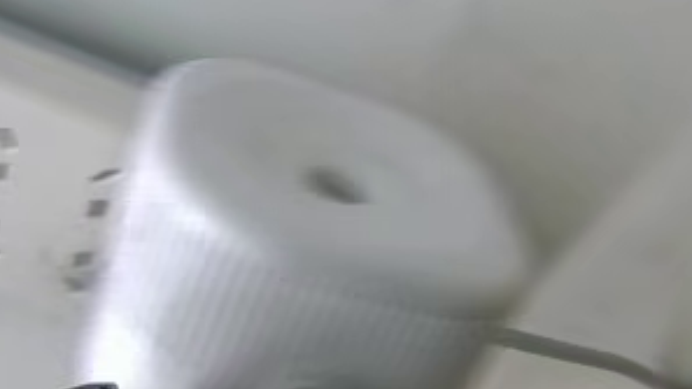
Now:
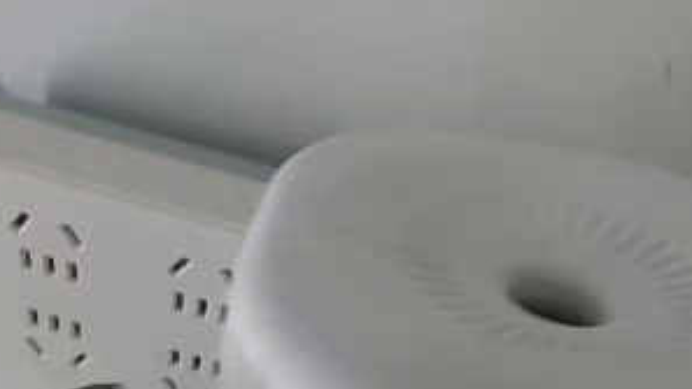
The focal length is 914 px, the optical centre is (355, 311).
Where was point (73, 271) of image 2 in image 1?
out of view
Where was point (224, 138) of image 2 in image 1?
[7, 6]
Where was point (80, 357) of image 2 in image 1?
out of view
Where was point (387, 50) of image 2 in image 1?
out of view
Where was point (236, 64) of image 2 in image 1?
out of view
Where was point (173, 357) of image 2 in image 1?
out of view
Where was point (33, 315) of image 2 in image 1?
out of view
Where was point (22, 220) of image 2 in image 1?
out of view
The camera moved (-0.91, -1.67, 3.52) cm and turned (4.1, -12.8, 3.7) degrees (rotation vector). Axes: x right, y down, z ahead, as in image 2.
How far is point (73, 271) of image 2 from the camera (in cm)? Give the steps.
Match in image 1: out of view, so can't triangulate
Depth by eye ~ 24.0 cm
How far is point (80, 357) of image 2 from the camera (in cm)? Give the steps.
Match in image 1: out of view, so can't triangulate
Depth by eye ~ 26.3 cm
